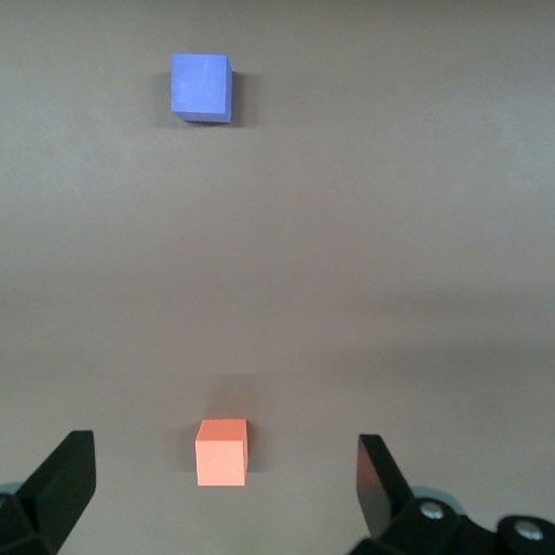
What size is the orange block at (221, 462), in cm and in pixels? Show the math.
Actual size ~ 8.4 cm
Opposite edges: (221, 419), (221, 486)
Apparent size = 486 - 419 = 67 px
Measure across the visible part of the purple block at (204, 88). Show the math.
Actual size ~ 6.6 cm
Opposite edges: (170, 88), (231, 88)
Apparent size = 231 - 170 = 61 px
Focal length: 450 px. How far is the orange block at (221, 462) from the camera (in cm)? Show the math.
Distance from the camera = focal length * actual size / apparent size = 450 * 8.4 / 67 = 56.4 cm
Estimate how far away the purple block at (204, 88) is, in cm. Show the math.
Distance from the camera = focal length * actual size / apparent size = 450 * 6.6 / 61 = 48.7 cm
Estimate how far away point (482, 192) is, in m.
0.545
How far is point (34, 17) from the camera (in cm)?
52.6
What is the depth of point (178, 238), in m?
0.570
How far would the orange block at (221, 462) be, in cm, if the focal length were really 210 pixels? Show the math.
Distance from the camera = focal length * actual size / apparent size = 210 * 8.4 / 67 = 26.3 cm
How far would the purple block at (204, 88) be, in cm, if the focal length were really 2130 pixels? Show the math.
Distance from the camera = focal length * actual size / apparent size = 2130 * 6.6 / 61 = 230.5 cm
